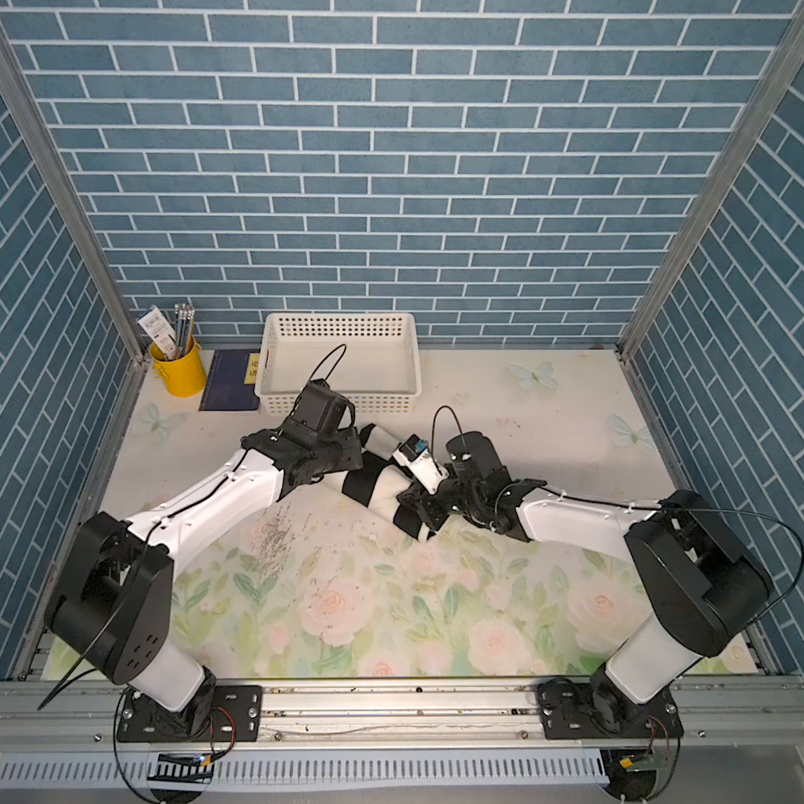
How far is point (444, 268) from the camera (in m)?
1.096
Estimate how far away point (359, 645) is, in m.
0.817
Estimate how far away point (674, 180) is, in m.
0.954
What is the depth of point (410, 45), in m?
0.784
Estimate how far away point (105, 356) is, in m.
1.131
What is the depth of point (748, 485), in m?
0.887
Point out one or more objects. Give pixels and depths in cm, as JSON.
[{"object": "aluminium front rail", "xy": [7, 717], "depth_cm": 76.1}, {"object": "yellow pen cup", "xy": [184, 375], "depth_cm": 107.9}, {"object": "dark blue notebook", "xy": [225, 388], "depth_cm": 113.8}, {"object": "white paper tag in cup", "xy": [154, 324], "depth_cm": 105.4}, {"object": "pens in cup", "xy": [185, 314], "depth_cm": 104.7}]
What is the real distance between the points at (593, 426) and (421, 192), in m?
0.605
